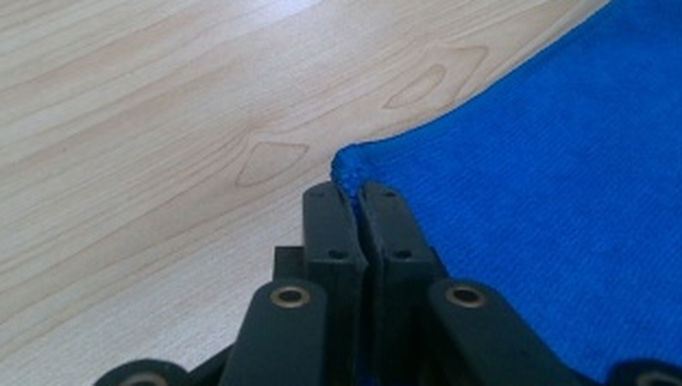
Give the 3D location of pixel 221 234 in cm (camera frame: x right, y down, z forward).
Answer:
(-4.1, 1.4, 15.9)

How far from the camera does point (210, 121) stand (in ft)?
0.59

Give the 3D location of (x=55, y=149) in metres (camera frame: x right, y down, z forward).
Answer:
(-0.106, -0.016, 0.165)

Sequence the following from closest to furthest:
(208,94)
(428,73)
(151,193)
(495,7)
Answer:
(151,193)
(208,94)
(428,73)
(495,7)

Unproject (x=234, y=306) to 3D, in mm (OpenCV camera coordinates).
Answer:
(-34, 36, 148)

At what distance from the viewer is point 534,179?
183 mm

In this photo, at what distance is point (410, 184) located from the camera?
0.574 feet

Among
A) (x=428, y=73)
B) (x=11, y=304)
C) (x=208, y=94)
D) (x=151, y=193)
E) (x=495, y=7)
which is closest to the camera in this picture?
(x=11, y=304)

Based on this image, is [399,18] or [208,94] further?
[399,18]

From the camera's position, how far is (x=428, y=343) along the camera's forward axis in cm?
7.6

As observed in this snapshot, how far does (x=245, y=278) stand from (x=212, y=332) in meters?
0.02

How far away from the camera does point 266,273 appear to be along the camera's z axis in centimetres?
15.4

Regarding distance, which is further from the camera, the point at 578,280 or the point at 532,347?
the point at 578,280

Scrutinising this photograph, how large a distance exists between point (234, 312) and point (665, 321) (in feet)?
0.44

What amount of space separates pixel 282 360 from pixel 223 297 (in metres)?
0.10

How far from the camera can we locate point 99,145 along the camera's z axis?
0.553 ft

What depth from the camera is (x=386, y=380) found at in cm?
8.1

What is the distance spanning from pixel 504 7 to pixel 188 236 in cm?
18.4

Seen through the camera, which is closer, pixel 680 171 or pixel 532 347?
pixel 532 347

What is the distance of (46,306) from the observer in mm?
139

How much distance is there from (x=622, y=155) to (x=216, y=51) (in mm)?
169

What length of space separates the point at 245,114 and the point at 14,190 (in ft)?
0.29

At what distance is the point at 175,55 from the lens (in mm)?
194
